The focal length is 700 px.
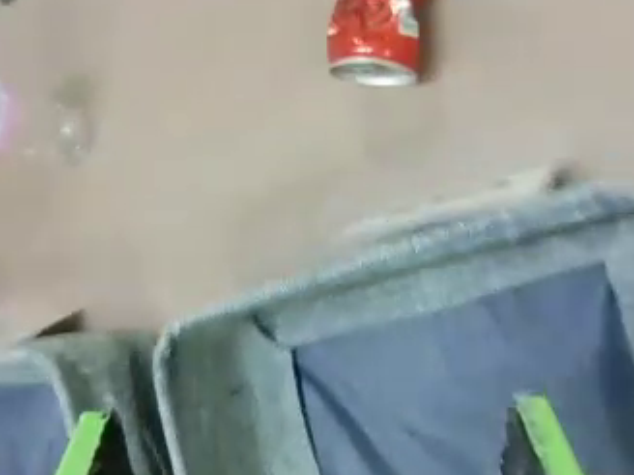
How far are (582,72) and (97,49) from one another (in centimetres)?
38.9

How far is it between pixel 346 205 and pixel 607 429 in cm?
20.3

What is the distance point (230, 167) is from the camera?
1.562 ft

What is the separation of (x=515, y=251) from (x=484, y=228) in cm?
7.0

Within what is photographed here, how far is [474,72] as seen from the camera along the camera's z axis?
389mm

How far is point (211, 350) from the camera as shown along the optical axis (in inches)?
16.85

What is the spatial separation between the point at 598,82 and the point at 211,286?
285mm

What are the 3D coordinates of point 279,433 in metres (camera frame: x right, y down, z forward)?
(-0.024, 0.126, 0.436)

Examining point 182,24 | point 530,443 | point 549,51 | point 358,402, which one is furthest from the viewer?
point 182,24

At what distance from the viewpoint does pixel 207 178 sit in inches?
19.14

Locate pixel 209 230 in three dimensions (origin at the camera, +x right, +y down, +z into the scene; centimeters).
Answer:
(-7.5, -0.5, 48.3)

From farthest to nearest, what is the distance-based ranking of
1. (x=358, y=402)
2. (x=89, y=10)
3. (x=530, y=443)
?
(x=89, y=10) → (x=358, y=402) → (x=530, y=443)

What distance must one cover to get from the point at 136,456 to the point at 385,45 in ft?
1.035

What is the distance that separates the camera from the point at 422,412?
395mm

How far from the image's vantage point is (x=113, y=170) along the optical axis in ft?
1.758

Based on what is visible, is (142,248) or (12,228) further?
(12,228)

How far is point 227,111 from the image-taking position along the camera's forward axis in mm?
479

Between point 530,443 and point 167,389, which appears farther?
point 167,389

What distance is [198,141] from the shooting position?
49.1 cm

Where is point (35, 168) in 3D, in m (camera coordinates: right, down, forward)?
(-0.251, -0.061, 0.589)

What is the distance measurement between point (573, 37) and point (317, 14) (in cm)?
16.8

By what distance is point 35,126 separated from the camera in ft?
1.677
